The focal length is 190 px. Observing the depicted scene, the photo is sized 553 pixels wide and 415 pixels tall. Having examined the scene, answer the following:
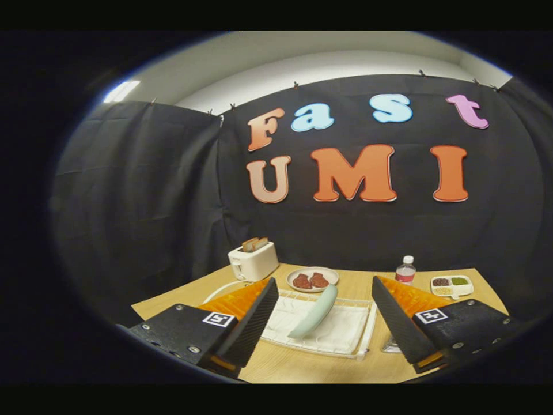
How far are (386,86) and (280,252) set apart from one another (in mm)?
1055

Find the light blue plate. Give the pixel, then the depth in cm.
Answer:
(314, 313), 29.1 cm

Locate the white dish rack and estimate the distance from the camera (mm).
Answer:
[347, 337], 330 mm

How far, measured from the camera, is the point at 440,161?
1.564 ft

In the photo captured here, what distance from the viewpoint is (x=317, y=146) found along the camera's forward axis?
2.497 ft

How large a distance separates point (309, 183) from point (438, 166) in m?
0.545

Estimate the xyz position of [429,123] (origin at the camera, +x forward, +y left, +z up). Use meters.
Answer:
(0.472, -0.553, 0.390)

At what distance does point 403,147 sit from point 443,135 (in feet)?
0.625

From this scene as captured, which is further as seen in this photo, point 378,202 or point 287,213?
point 287,213

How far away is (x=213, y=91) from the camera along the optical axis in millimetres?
1223

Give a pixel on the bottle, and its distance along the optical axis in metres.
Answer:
(405,270), 0.415 metres

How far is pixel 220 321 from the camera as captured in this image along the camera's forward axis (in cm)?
7.3

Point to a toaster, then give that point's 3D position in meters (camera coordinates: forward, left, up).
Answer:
(253, 260), at (0.682, 0.092, -0.226)

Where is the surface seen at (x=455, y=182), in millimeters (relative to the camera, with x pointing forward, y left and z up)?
(453, -641, 120)

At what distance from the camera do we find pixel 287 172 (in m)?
0.862

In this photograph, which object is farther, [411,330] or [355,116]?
[355,116]

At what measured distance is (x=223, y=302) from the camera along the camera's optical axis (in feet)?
0.331

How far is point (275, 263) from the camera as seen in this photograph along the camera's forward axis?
808mm

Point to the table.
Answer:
(289, 365)

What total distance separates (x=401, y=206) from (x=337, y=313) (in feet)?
1.637

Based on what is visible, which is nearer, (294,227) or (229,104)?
(294,227)

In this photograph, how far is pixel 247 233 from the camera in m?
1.073
